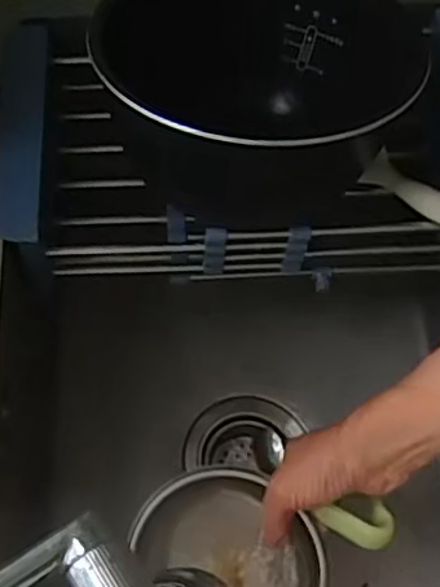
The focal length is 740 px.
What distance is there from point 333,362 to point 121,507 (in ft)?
0.77

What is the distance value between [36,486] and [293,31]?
431 millimetres

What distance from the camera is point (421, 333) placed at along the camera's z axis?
27.11 inches

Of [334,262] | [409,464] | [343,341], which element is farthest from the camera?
[343,341]

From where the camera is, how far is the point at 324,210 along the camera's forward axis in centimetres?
59.8

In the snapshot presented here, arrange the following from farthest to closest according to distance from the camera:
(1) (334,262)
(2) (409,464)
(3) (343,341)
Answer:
(3) (343,341), (1) (334,262), (2) (409,464)

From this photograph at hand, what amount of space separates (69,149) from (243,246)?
190mm

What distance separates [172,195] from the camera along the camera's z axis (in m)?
0.61

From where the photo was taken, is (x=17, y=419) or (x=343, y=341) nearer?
(x=17, y=419)

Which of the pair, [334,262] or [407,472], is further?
[334,262]

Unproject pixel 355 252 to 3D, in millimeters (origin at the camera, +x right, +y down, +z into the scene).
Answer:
(100, -31, 564)

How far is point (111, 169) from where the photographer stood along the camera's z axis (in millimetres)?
607

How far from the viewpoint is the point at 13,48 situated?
577 millimetres

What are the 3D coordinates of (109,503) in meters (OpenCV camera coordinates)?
(-0.100, 0.190, 0.659)

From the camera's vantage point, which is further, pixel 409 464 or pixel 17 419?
pixel 17 419

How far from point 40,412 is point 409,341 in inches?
13.31

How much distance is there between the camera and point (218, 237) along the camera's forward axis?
524mm

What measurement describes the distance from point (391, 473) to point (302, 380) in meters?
0.26

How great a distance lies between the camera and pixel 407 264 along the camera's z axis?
58.5 centimetres

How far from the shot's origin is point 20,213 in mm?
496

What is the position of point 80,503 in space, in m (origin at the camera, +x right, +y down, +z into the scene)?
(-0.124, 0.186, 0.646)

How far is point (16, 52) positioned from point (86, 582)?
0.44 meters

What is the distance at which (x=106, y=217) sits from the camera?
23.63 inches
